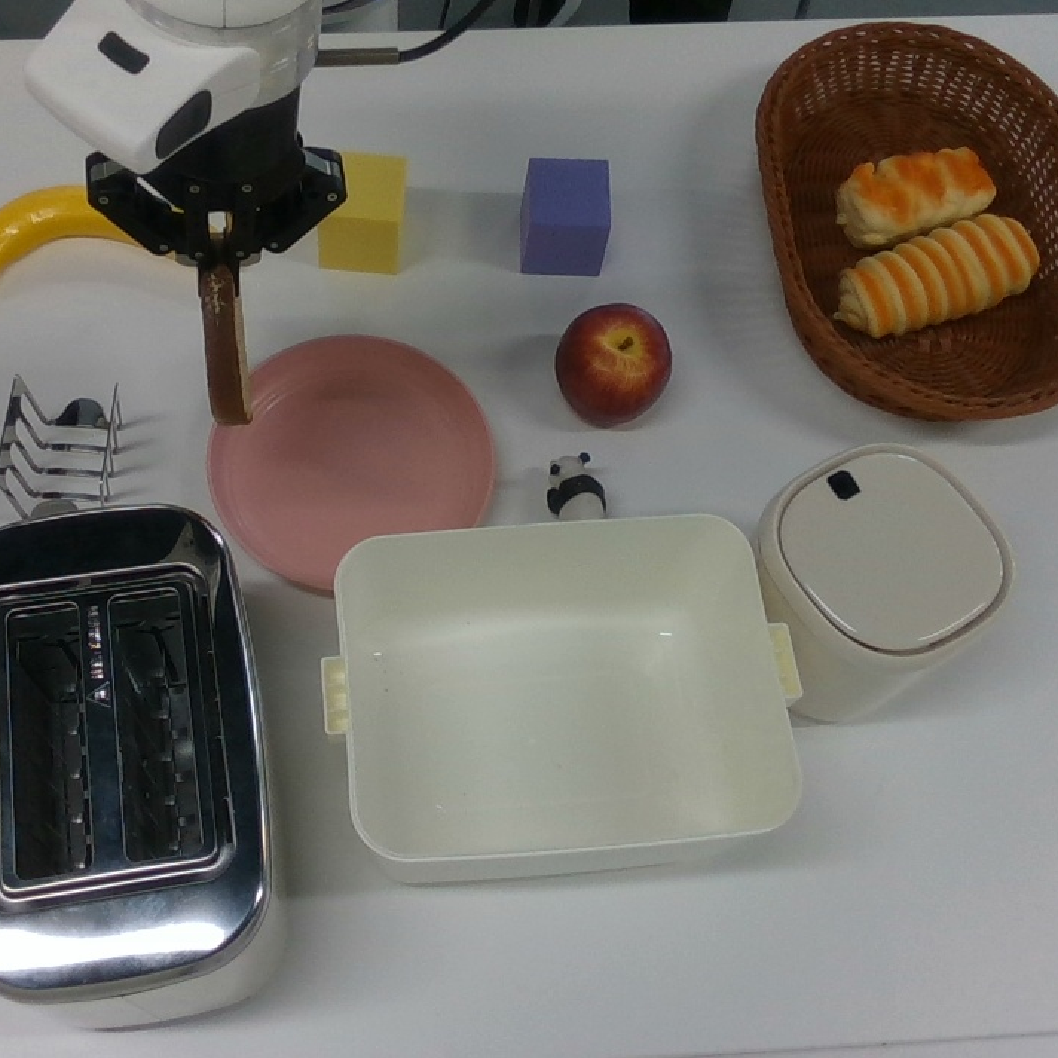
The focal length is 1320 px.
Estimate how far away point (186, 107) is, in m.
0.533
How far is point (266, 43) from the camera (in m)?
0.538
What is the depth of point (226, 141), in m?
0.593
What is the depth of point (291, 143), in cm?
62.8
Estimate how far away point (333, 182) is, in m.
0.670
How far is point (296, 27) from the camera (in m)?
0.541
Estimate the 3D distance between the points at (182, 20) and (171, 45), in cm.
1.1
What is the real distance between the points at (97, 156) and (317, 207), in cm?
11.1
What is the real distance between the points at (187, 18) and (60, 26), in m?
0.055
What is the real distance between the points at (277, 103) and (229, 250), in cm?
12.8
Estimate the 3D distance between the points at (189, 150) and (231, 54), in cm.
7.8
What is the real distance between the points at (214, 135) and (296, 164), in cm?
6.9
